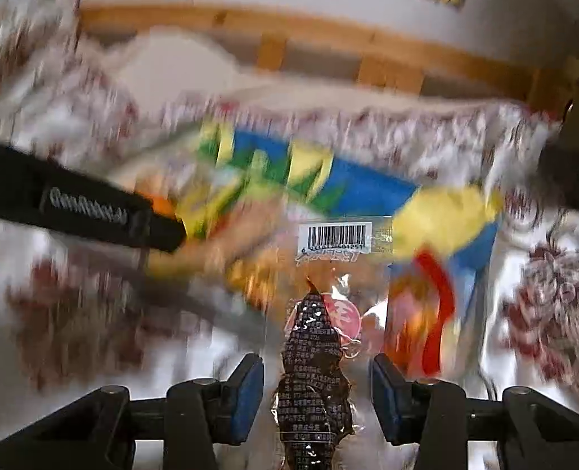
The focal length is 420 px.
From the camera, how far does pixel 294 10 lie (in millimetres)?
753

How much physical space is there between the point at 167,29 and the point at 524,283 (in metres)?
0.762

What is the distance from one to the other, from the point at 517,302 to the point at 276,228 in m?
0.217

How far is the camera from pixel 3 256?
311mm

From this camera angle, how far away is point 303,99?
66.9 cm

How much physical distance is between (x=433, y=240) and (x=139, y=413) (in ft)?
1.171

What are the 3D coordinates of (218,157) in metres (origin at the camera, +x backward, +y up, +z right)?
(-0.485, 0.091, -0.084)

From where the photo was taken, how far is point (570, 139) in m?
0.365

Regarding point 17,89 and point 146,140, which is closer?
point 146,140

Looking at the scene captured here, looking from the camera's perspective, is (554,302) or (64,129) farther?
(64,129)

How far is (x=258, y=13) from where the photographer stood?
0.712m

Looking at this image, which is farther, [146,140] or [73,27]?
[73,27]

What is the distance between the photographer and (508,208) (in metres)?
0.432

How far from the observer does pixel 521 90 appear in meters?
0.690

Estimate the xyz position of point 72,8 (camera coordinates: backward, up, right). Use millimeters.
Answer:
(-668, 456, -436)

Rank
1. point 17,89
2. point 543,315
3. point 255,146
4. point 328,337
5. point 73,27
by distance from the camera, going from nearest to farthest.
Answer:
point 328,337
point 543,315
point 255,146
point 17,89
point 73,27

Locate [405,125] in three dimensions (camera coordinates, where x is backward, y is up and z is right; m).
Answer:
(-0.612, 0.170, 0.175)

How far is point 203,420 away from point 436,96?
2.545 ft

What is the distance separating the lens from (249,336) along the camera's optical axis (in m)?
0.265

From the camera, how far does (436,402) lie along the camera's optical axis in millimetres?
82

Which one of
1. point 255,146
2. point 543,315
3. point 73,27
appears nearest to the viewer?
point 543,315

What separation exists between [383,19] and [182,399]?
0.822 meters

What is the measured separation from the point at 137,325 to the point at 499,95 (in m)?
0.739
